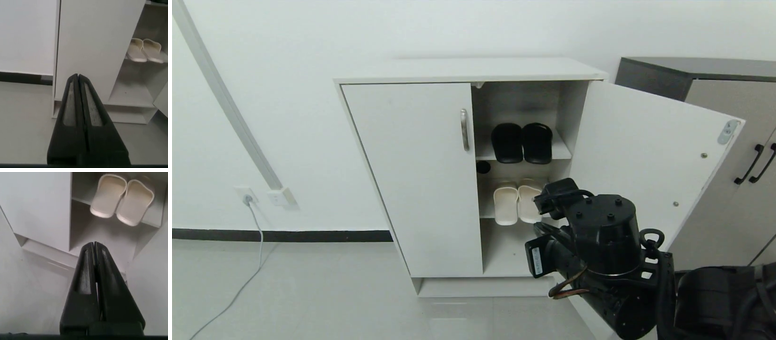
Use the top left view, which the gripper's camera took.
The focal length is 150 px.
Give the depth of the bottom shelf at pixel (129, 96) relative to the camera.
approximately 715 millimetres
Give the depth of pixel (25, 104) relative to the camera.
approximately 728 millimetres
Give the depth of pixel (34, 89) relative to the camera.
approximately 814 millimetres
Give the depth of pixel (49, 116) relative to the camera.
approximately 701 millimetres
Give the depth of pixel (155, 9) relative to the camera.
approximately 676 millimetres
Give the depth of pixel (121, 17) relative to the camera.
approximately 434 millimetres
